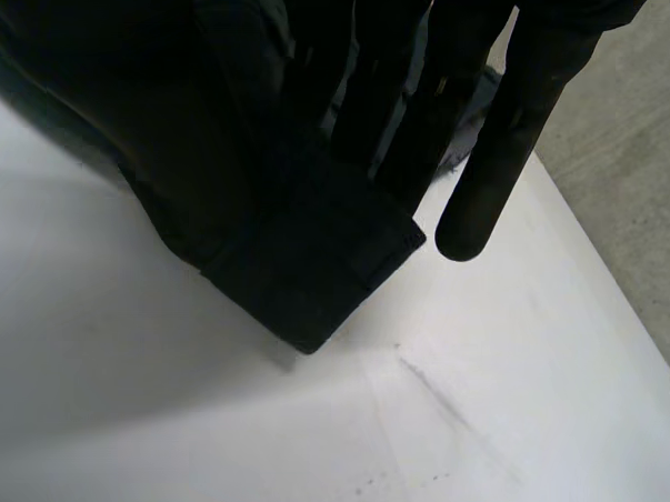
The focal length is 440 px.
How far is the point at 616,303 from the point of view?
50.0cm

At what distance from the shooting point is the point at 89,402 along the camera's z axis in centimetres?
9.5

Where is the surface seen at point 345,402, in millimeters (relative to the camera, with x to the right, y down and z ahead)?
(3, 50, 144)

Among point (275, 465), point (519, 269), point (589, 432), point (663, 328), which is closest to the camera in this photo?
point (275, 465)

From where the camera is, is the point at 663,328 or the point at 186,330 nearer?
the point at 186,330

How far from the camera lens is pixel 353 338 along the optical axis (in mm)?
164

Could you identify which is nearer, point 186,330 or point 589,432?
point 186,330

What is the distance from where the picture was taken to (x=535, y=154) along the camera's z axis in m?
0.64

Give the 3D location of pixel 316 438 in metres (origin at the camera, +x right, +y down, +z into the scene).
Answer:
(-0.006, 0.056, 0.130)

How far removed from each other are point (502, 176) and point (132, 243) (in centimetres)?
10.6

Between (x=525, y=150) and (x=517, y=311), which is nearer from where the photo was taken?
(x=525, y=150)

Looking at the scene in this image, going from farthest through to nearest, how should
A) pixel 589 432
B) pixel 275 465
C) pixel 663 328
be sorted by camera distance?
pixel 663 328 → pixel 589 432 → pixel 275 465

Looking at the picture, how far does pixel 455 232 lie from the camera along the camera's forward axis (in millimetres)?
124

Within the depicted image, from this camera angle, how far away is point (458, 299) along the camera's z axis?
234mm

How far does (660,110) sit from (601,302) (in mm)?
288

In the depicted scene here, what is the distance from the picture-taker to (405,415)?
161 mm

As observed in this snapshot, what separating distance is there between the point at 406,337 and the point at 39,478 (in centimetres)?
13.5

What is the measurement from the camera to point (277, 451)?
119mm

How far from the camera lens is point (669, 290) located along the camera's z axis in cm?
53.5

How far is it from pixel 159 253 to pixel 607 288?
1.762 ft

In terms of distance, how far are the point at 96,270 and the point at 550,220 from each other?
473mm

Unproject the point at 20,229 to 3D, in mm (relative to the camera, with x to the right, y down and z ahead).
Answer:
(-76, -5, 104)

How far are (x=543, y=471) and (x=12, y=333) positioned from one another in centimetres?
21.8
